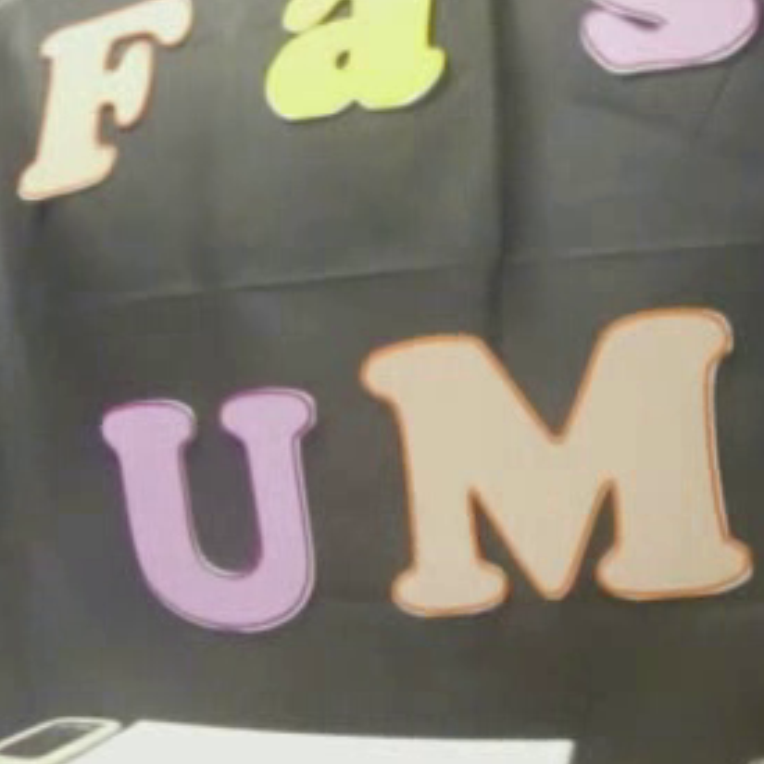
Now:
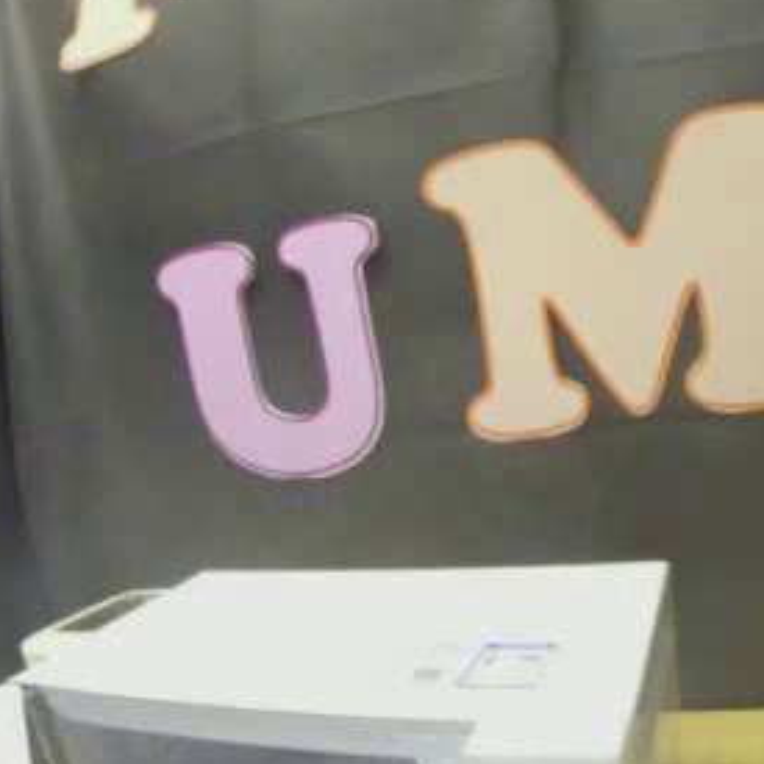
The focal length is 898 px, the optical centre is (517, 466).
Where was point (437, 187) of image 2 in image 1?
[374, 374]
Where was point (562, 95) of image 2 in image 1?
[499, 287]
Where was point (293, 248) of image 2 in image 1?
[234, 415]
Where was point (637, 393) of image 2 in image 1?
[552, 579]
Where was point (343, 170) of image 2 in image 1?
[286, 342]
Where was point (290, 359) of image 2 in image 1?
[226, 519]
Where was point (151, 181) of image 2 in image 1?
[101, 326]
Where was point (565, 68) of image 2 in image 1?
[504, 258]
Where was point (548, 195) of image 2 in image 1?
[479, 390]
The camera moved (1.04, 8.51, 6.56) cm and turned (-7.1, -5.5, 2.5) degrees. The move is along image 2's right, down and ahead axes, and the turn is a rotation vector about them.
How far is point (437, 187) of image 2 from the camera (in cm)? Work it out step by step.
Same point in image 1: (374, 374)
Lens distortion: too large to triangulate
Estimated depth ≈ 83.0 cm
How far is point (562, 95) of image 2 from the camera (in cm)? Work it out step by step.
Same point in image 1: (499, 287)
Lens distortion: too large to triangulate
Estimated depth ≈ 77.5 cm
